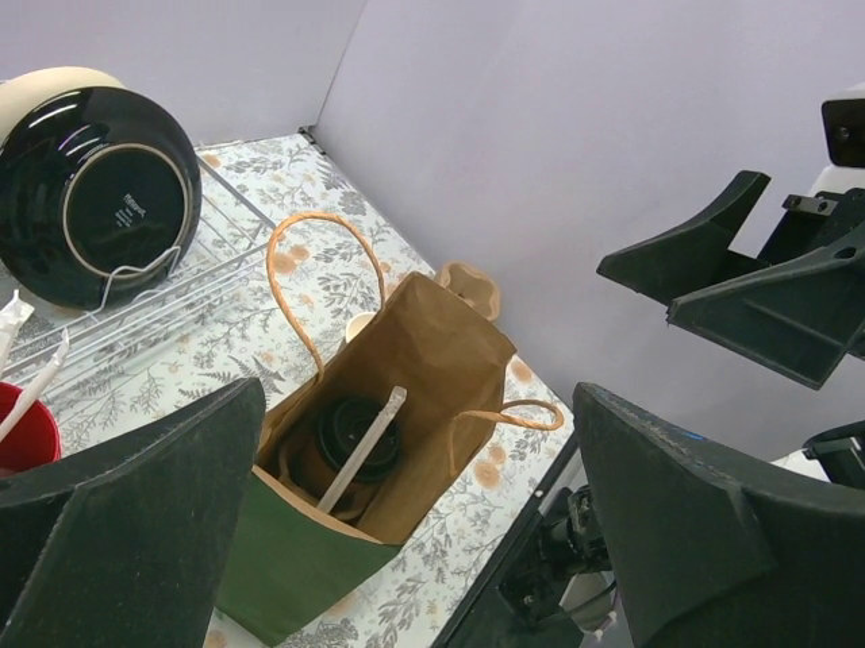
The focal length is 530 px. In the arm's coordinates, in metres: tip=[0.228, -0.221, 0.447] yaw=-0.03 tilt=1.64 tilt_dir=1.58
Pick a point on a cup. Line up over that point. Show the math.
Cup: at (31, 444)
Going straight down, the gripper lands: below the picture
Offset right in the picture: about -0.144 m
Offset up in the picture: about 0.109 m
Picture right, in the arm's axes = (cos(yaw), sin(yaw)) = (cos(-0.03), sin(-0.03)) = (1.000, -0.030)
Picture up, in the arm's axes = (-sin(yaw), cos(yaw)) = (0.030, 1.000)
Move = offset right * picture right + offset up * picture up = -0.144 * (1.000, -0.030) + 0.109 * (0.030, 1.000) = (-0.141, 0.113) m
Goal = tip + move = (0.228, -0.221) + (-0.141, 0.113) = (0.087, -0.108) m
Distance to move = sqrt((-0.141)^2 + 0.113^2) = 0.181 m
Lined up to begin with (within 0.02 m)? 0.181 >= 0.02, so no
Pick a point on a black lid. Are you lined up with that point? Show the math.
Black lid: at (346, 419)
Going straight down, the gripper lands: below the picture
Offset right in the picture: about 0.081 m
Offset up in the picture: about 0.198 m
Picture right, in the arm's axes = (cos(yaw), sin(yaw)) = (cos(-0.03), sin(-0.03)) = (1.000, -0.030)
Picture up, in the arm's axes = (-sin(yaw), cos(yaw)) = (0.030, 1.000)
Move = offset right * picture right + offset up * picture up = 0.081 * (1.000, -0.030) + 0.198 * (0.030, 1.000) = (0.087, 0.196) m
Goal = tip + move = (0.228, -0.221) + (0.087, 0.196) = (0.315, -0.025) m
Distance to move = sqrt(0.087^2 + 0.196^2) = 0.214 m
Lined up (within 0.02 m)? 0.214 >= 0.02, so no
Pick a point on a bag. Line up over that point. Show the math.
Bag: at (299, 559)
Going straight down, the gripper lands: below the picture
Offset right in the picture: about 0.039 m
Offset up in the picture: about 0.035 m
Picture right, in the arm's axes = (cos(yaw), sin(yaw)) = (cos(-0.03), sin(-0.03)) = (1.000, -0.030)
Picture up, in the arm's axes = (-sin(yaw), cos(yaw)) = (0.030, 1.000)
Move = offset right * picture right + offset up * picture up = 0.039 * (1.000, -0.030) + 0.035 * (0.030, 1.000) = (0.040, 0.034) m
Goal = tip + move = (0.228, -0.221) + (0.040, 0.034) = (0.268, -0.187) m
Distance to move = sqrt(0.040^2 + 0.034^2) = 0.052 m
Lined up to begin with (within 0.02 m)? 0.052 >= 0.02, so no
